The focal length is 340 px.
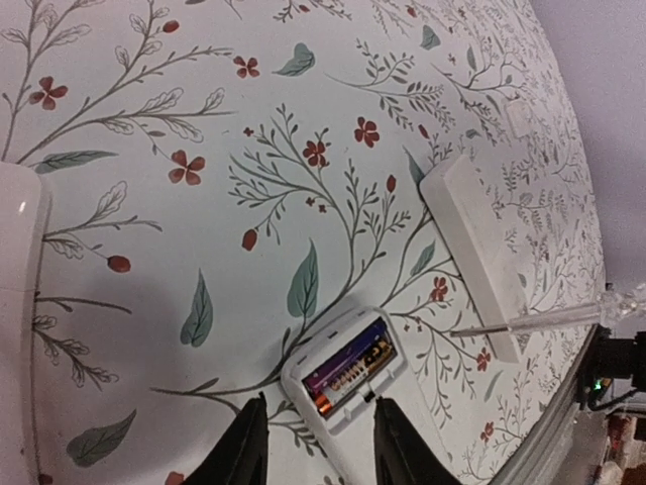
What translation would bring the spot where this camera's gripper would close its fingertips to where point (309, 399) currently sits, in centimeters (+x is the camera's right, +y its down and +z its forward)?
(-0.4, 0.9, 2.7)

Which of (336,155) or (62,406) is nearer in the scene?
(62,406)

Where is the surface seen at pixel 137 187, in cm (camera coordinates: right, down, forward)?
(-6.4, -1.8, 10.8)

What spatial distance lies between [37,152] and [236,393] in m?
0.114

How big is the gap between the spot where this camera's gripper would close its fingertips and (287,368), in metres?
0.033

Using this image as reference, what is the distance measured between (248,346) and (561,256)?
0.355 meters

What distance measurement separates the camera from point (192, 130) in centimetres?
12.0

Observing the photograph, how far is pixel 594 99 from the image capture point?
451mm

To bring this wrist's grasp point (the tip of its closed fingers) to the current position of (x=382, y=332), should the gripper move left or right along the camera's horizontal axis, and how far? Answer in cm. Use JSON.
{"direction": "right", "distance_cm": 2.6}

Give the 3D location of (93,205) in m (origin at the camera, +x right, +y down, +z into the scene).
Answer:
(-0.076, -0.011, 0.098)

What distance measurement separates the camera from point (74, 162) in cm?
9.5

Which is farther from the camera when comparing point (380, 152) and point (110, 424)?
point (380, 152)

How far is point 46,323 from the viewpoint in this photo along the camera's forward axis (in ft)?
0.280

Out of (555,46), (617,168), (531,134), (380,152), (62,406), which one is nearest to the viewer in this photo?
(62,406)

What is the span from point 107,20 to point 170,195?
81mm

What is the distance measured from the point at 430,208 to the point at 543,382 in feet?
0.804

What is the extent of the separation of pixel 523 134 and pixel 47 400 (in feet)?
1.271

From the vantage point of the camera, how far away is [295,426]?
13.0 cm

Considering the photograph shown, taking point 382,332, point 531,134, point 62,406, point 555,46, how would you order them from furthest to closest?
point 555,46 → point 531,134 → point 382,332 → point 62,406

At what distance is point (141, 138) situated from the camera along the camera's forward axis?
0.359 feet

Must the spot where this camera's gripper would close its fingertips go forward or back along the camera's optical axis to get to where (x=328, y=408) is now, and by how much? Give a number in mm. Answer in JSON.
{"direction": "forward", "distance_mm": 29}

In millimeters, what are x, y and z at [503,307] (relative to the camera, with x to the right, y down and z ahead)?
(113, 43, 190)

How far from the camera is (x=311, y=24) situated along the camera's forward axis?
0.158 meters

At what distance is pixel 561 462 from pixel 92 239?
54.9 cm

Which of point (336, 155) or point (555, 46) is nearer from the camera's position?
point (336, 155)

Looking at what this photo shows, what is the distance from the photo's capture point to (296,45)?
151mm

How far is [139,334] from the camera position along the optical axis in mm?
103
